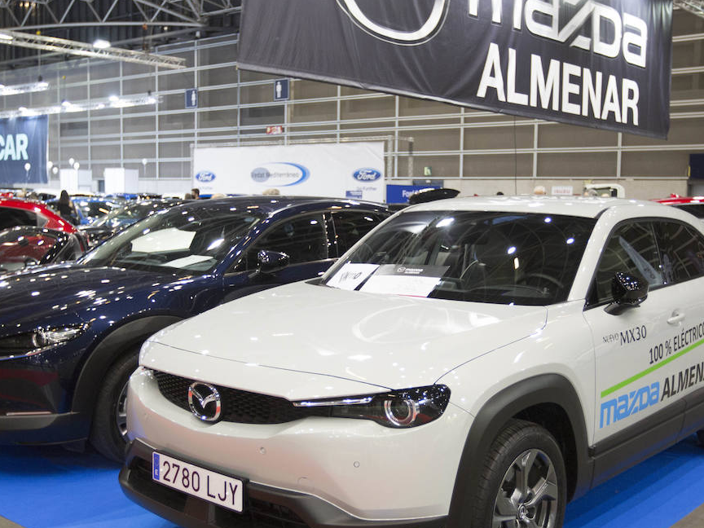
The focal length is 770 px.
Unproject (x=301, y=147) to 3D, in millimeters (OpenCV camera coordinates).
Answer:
(-1209, -2785, 18459)

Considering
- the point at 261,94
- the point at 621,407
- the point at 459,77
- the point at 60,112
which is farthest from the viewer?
the point at 60,112

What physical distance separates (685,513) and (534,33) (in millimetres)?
6804

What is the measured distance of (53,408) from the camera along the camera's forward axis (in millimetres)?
3922

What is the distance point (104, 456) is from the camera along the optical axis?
437cm

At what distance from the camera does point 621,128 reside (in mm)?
11028

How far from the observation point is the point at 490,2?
27.6 ft

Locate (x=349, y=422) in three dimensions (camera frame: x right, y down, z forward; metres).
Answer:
(-0.01, 0.51, 2.47)

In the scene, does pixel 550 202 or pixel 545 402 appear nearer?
pixel 545 402

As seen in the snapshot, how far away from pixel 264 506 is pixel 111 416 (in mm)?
1825

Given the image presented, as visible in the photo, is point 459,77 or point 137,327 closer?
point 137,327

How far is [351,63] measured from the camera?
6.71m

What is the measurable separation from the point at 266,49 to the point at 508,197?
2942mm

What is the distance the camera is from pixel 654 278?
372 cm

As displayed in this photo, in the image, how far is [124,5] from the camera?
3094 cm

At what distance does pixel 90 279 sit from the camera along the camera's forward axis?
4.51 meters

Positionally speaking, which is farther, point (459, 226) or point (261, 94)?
point (261, 94)

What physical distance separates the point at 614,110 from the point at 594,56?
95cm

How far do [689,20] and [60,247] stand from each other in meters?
18.5

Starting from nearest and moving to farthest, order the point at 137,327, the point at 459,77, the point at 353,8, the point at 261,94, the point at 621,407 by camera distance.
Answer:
the point at 621,407, the point at 137,327, the point at 353,8, the point at 459,77, the point at 261,94

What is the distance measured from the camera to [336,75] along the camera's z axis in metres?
6.56

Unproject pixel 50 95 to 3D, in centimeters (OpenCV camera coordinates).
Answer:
(-1481, -825, 3837)

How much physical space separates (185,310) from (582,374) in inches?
91.9
